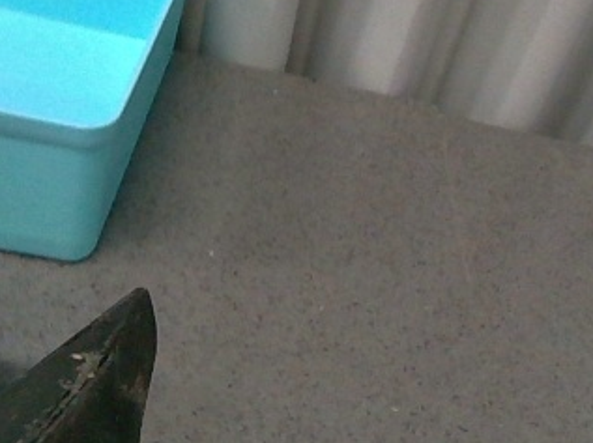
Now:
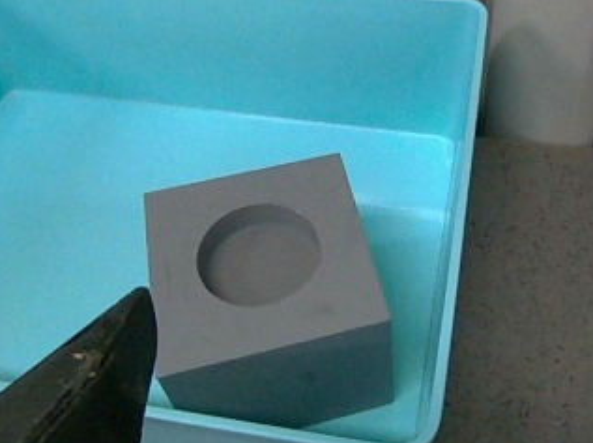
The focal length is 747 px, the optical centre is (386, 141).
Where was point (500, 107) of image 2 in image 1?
[209, 30]
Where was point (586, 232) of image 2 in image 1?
[264, 117]
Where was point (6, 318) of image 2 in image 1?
out of view
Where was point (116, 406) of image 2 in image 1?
on the gripper
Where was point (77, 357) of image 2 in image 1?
on the gripper
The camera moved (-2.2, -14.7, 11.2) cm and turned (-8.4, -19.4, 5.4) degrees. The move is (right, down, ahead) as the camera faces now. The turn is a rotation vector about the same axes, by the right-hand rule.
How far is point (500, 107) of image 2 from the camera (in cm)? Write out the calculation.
In image 1: (209, 30)
Lens distortion: small
Corrected for the turn = (209, 30) rotated by (8.4, 19.4, -5.4) degrees = (449, -76)
Disparity in y = -76 - 107 = -183 px
Pixels from centre = -76 - 141 = -217 px
Depth = (focal length × move down - pixels from centre × move ahead) / disparity = (747 × (-14.7) - (-217) × 11.2) / (-183) = (-10980.9 - (-2430.4)) / (-183) = -8550.5 / (-183) = 46.7 cm
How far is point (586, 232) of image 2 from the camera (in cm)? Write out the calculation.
In image 1: (264, 117)
Lens distortion: small
Corrected for the turn = (264, 117) rotated by (8.4, 19.4, -5.4) degrees = (512, 5)
Disparity in y = 5 - 232 = -227 px
Pixels from centre = 5 - 141 = -136 px
Depth = (focal length × move down - pixels from centre × move ahead) / disparity = (747 × (-14.7) - (-136) × 11.2) / (-227) = (-10980.9 - (-1523.2)) / (-227) = -9457.7 / (-227) = 41.7 cm
